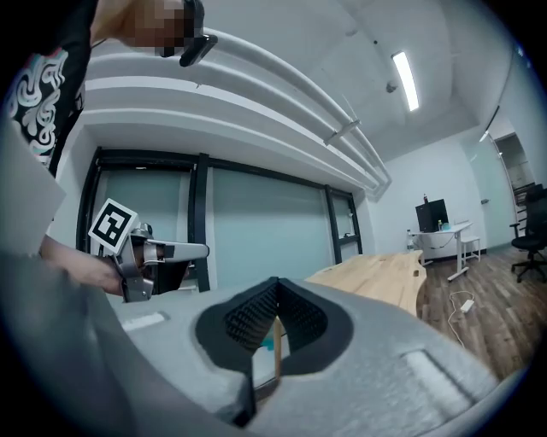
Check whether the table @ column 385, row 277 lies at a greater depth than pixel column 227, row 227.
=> no
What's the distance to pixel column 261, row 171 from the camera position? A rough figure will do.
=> about 130 cm
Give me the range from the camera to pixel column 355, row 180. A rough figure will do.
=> about 208 cm
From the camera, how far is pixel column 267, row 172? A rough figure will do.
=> about 135 cm
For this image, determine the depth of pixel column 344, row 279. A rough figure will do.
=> about 77 cm
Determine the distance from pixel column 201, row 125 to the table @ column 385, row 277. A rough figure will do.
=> about 156 cm
